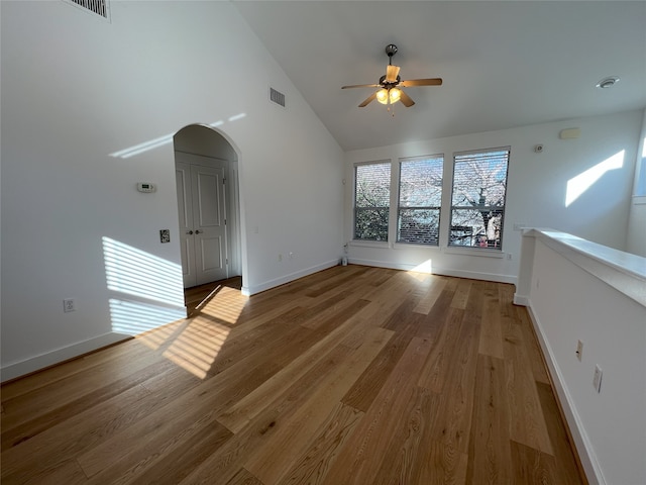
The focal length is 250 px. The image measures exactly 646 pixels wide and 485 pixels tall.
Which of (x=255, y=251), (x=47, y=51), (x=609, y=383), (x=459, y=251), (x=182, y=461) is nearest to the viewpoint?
(x=609, y=383)

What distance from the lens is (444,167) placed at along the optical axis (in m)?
4.75

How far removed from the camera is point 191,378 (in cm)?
190

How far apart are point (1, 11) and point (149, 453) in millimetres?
3025

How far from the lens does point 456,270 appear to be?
481 cm

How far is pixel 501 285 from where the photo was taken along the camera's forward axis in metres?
4.28

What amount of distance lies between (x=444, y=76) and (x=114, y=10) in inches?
150

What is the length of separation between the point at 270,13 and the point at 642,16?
391 cm

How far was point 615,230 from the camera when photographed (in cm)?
364

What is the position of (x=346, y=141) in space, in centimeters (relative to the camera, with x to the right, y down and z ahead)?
(52, -221, 544)

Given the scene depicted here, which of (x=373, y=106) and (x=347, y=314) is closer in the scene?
(x=347, y=314)

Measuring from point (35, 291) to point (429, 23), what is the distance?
4.65m

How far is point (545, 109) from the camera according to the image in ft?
12.0

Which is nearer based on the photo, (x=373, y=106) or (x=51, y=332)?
(x=51, y=332)

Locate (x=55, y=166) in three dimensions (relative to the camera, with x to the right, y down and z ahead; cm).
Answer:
(-213, -61, 196)

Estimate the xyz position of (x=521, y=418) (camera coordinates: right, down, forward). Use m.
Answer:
(1.22, 1.08, 1.52)

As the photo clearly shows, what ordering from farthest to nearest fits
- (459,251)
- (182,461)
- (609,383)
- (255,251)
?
1. (459,251)
2. (255,251)
3. (182,461)
4. (609,383)

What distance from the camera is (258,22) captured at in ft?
11.0

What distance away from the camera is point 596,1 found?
2359mm

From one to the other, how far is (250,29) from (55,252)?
3575 mm

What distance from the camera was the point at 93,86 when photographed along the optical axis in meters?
2.13

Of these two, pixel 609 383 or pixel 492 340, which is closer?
pixel 609 383

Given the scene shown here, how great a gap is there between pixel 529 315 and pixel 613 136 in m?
2.98
